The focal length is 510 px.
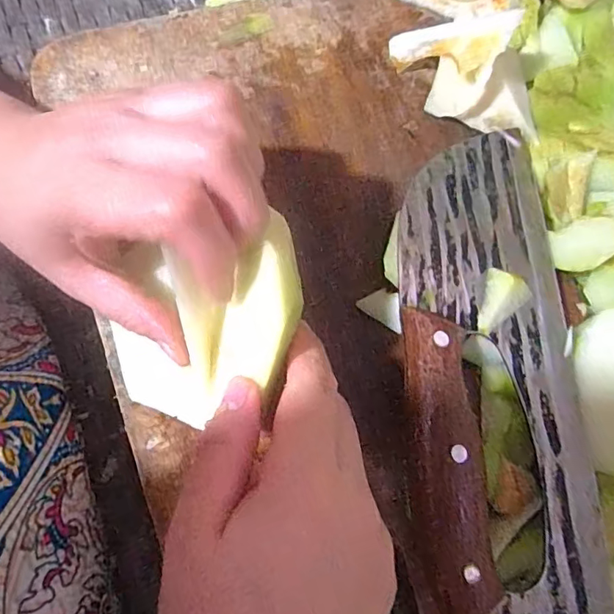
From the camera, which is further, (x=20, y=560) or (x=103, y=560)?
(x=103, y=560)

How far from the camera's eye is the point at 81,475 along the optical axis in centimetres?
22.4

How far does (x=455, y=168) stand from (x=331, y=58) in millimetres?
96

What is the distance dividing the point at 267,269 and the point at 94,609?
0.149m

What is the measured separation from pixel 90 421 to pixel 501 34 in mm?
282

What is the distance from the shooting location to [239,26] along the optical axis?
28.1 cm

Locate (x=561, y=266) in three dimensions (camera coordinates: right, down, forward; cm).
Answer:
(12.8, -2.0, 26.0)

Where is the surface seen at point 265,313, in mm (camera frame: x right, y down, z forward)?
(-15, 2, 184)

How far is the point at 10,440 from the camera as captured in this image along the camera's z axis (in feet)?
0.628

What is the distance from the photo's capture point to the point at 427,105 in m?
0.282

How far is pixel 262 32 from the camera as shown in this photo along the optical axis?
284 mm

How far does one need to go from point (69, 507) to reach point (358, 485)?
12.7 centimetres

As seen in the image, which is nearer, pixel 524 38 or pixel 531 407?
pixel 531 407

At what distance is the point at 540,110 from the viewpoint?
0.292 meters

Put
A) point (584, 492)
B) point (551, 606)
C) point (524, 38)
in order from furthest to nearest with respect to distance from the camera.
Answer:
point (524, 38), point (584, 492), point (551, 606)

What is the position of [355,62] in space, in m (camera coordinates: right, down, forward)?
(0.027, -0.139, 0.288)

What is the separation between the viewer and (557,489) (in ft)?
0.732

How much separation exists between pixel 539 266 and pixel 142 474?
213 mm

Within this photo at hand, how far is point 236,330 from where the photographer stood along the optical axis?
0.190 meters

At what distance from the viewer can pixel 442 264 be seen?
24.4 centimetres

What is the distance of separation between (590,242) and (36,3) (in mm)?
348

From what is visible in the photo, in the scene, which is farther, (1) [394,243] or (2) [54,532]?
(1) [394,243]

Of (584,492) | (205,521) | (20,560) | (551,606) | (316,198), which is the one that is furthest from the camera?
(316,198)
